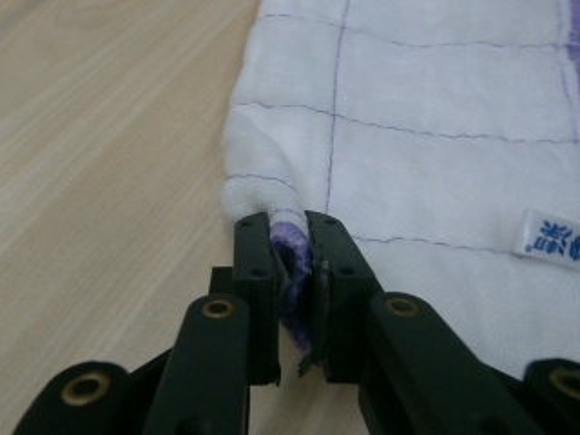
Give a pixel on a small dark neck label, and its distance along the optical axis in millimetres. not in view
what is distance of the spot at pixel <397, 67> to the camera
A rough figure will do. 169 millimetres
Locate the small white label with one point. <564, 243>
